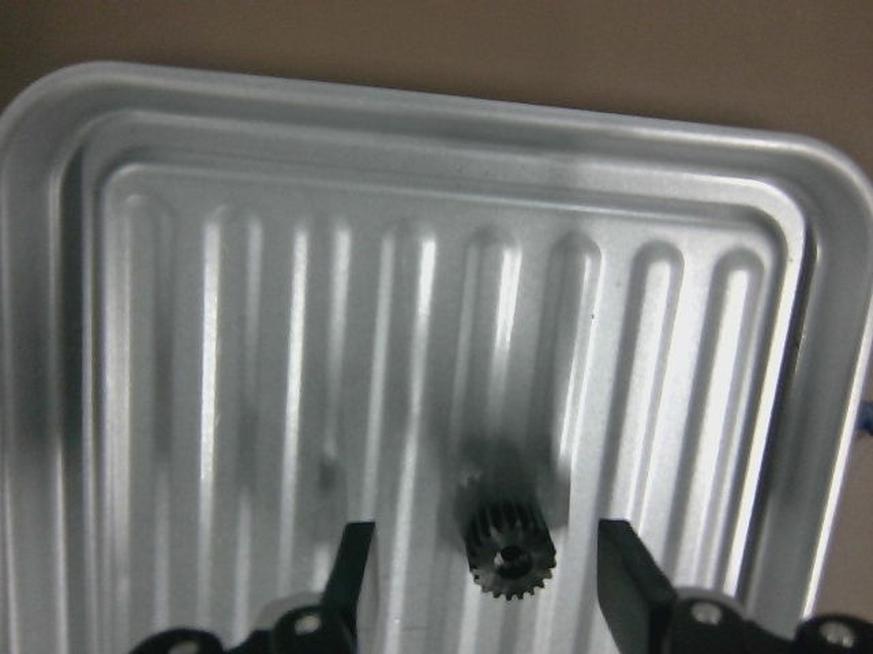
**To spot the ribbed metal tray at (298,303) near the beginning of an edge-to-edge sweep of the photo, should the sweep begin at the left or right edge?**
Left.

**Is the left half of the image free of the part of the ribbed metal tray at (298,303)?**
No.

